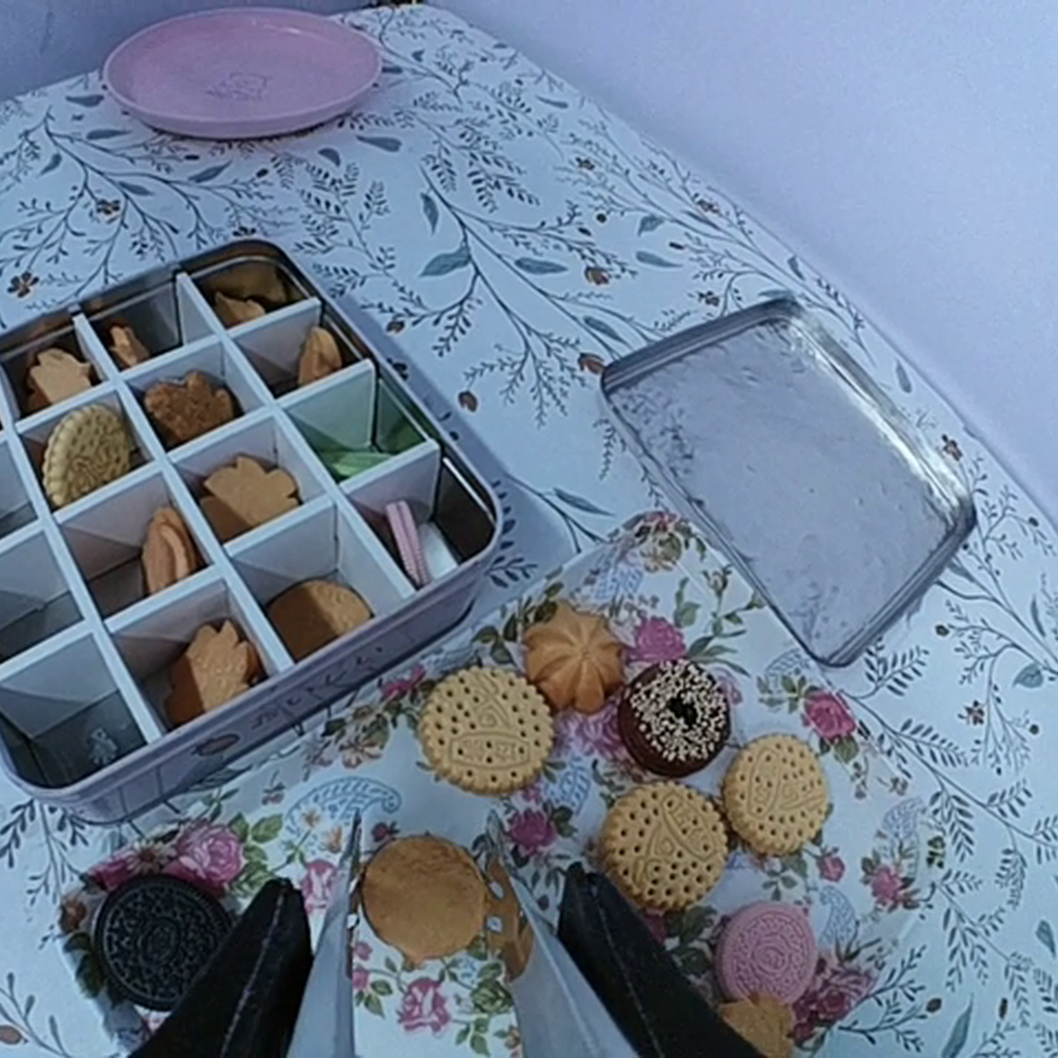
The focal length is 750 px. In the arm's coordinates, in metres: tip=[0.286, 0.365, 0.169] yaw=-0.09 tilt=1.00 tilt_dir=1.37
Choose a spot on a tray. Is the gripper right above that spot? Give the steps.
Tray: at (67, 649)
Spot straight below the gripper: (362, 926)
Offset right in the picture ≈ -0.096 m
Offset up in the picture ≈ 0.077 m
Picture right, in the arm's axes = (cos(yaw), sin(yaw)) = (cos(-0.09), sin(-0.09)) = (0.996, -0.090)
Picture up, in the arm's axes = (-sin(yaw), cos(yaw)) = (0.090, 0.996)
Move = offset right × picture right + offset up × picture up = -0.096 × (0.996, -0.090) + 0.077 × (0.090, 0.996) = (-0.089, 0.085) m
Goal = tip + move = (0.286, 0.365) + (-0.089, 0.085) = (0.197, 0.450) m
Distance to move = √((-0.089)² + 0.085²) = 0.123 m
Lined up (within 0.02 m)? 0.123 ≥ 0.02, so no
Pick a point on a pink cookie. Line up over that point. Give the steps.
Pink cookie: at (768, 953)
Spot straight below the gripper: (362, 926)
Offset right in the picture ≈ 0.149 m
Offset up in the picture ≈ -0.023 m
Picture right, in the arm's axes = (cos(yaw), sin(yaw)) = (cos(-0.09), sin(-0.09)) = (0.996, -0.090)
Picture up, in the arm's axes = (-sin(yaw), cos(yaw)) = (0.090, 0.996)
Move = offset right × picture right + offset up × picture up = 0.149 × (0.996, -0.090) + (-0.023) × (0.090, 0.996) = (0.146, -0.036) m
Goal = tip + move = (0.286, 0.365) + (0.146, -0.036) = (0.432, 0.329) m
Distance to move = √(0.146² + (-0.036)²) = 0.150 m
Already lined up (within 0.02 m)? 0.150 ≥ 0.02, so no
